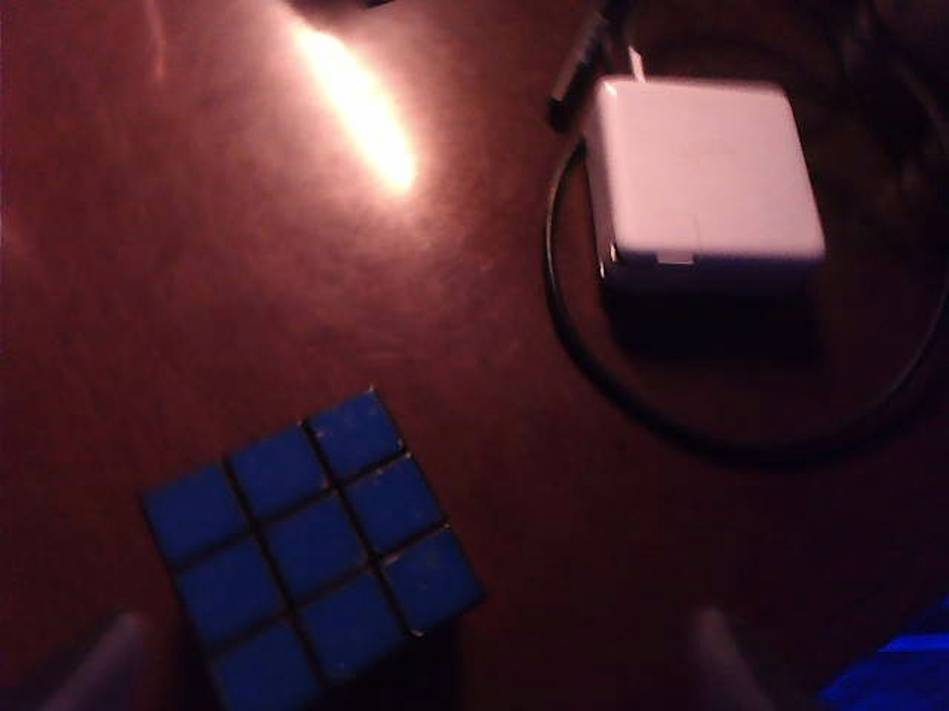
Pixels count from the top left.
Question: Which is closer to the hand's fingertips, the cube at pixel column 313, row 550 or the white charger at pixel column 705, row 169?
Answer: The cube.

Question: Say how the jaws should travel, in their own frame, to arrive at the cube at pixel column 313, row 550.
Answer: Left: 2.9 cm, then down: 3.2 cm, then forward: 4.0 cm.

